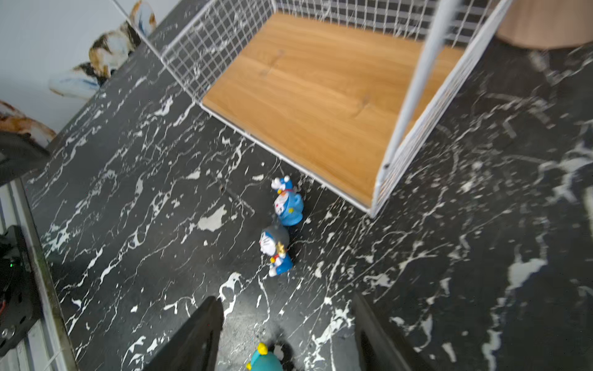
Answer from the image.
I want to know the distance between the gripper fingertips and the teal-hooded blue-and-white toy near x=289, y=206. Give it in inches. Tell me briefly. The teal-hooded blue-and-white toy near x=289, y=206 is located 4.4in from the end effector's fingertips.
